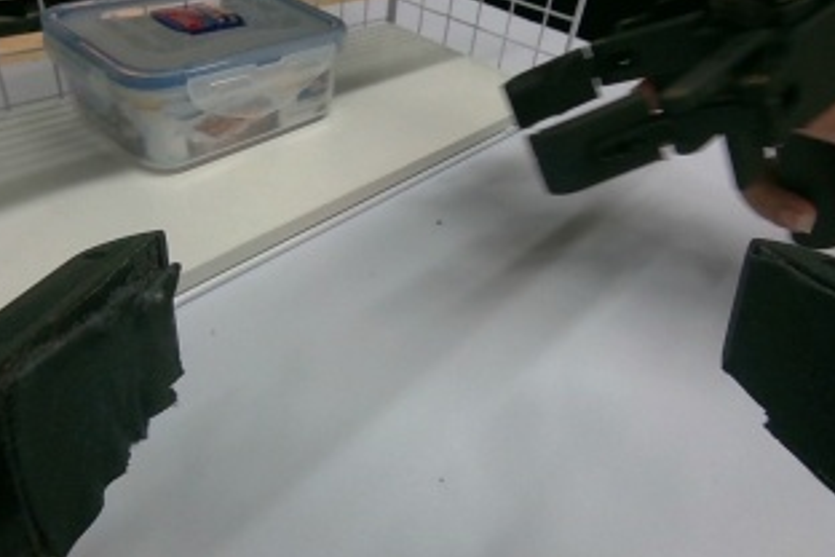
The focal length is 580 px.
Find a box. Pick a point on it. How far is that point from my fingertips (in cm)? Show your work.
Where the fingertips would meet: at (445, 277), depth: about 11.4 cm
Box: at (194, 70), depth: about 23.8 cm
Forward = object depth - fingertip depth = 23.8 - 11.4 = 12.4 cm
Right of the fingertips: about -9.3 cm
Down from the fingertips: about -7.7 cm
Straight-line distance = sqrt(forward^2 + right^2 + down^2) = sqrt(12.4^2 + (-9.3)^2 + (-7.7)^2) = 17.3 cm
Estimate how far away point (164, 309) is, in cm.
8.7
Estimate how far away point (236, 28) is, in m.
0.278
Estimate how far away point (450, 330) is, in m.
0.231
